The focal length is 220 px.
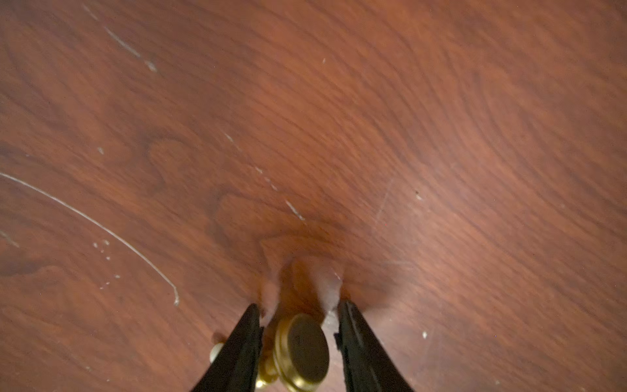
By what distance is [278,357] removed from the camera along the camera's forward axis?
0.08 metres

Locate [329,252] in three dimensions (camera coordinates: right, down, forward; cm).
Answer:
(1.0, 2.2, 8.7)

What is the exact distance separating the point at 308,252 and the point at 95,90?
96 millimetres

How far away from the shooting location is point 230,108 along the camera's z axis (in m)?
0.08

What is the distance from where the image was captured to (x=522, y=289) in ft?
0.28

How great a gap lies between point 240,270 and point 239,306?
17mm

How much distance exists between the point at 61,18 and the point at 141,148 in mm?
46

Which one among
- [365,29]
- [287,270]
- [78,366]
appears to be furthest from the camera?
[78,366]

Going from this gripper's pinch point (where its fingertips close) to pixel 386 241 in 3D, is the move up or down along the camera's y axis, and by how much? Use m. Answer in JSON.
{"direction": "up", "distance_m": 0.033}

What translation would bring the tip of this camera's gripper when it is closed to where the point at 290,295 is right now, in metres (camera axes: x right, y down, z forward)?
(-0.006, -0.010, -0.002)

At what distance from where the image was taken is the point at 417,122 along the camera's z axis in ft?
0.24

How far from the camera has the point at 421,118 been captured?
0.07 metres

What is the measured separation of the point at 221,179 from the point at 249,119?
0.077 ft

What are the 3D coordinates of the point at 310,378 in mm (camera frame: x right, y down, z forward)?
(3, 62, 78)

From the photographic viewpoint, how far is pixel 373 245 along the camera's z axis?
0.09 meters

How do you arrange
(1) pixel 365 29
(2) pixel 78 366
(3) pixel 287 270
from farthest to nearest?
(2) pixel 78 366, (3) pixel 287 270, (1) pixel 365 29

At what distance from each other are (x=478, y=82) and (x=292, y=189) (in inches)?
2.74

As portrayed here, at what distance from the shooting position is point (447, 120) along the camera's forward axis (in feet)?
0.24

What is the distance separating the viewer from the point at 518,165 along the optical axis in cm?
7.5

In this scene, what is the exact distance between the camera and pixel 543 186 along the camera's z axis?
7.6 cm

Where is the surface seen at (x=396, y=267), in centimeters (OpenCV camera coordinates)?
(3.7, 2.7, 8.6)

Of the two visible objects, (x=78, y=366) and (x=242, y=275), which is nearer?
(x=242, y=275)

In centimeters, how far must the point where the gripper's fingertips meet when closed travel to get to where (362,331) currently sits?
2.8

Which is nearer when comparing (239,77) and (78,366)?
(239,77)

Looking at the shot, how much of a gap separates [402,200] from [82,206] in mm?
129

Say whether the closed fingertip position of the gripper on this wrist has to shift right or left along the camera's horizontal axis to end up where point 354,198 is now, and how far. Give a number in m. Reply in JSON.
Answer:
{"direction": "right", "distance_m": 0.018}
